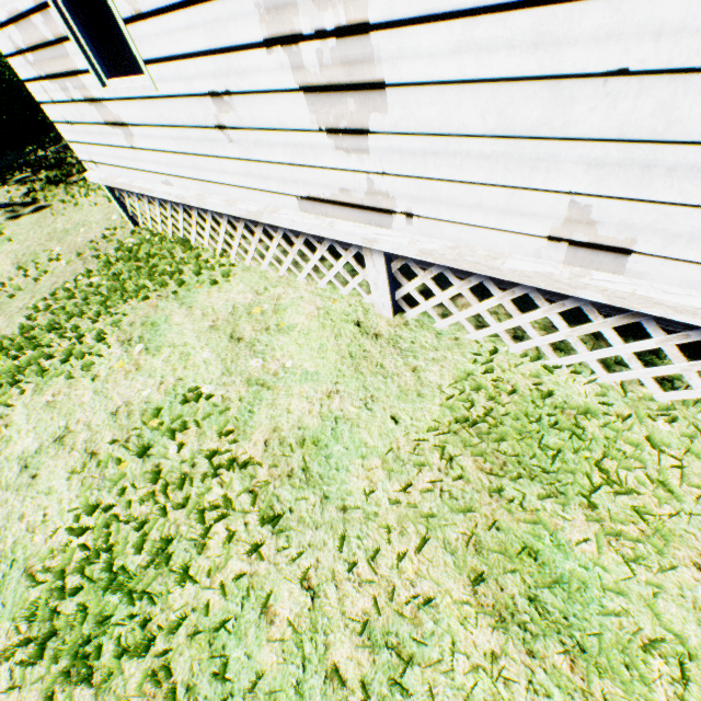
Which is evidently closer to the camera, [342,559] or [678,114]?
[678,114]

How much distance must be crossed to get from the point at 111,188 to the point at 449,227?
5.56m

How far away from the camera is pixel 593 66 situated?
132 centimetres

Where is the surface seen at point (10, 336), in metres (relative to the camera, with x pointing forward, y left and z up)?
(4.19, 4.06, 0.16)

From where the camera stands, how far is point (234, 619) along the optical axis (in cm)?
195

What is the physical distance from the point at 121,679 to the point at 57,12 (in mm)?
4958

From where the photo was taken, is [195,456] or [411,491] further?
[195,456]

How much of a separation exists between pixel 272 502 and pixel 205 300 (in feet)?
8.55

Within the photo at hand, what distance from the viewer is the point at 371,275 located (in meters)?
2.97

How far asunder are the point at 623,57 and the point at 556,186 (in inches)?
19.5

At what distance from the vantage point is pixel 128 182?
4.43 m

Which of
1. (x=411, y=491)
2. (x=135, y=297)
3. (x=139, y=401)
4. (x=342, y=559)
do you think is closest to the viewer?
(x=342, y=559)

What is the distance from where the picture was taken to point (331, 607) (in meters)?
1.89

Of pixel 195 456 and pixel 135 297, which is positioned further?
pixel 135 297

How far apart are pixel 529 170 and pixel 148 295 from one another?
4.27 m

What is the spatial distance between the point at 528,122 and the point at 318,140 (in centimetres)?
132

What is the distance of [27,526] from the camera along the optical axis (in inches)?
101

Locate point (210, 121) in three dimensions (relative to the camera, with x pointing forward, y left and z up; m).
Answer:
(2.82, 1.13, 1.85)

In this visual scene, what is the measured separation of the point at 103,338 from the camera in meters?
3.78

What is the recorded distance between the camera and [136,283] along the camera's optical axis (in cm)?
452

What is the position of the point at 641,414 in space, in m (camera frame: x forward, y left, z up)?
(2.18, -1.81, -0.40)

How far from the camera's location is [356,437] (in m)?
2.50

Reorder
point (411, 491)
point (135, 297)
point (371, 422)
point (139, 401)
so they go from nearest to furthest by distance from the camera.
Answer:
point (411, 491), point (371, 422), point (139, 401), point (135, 297)
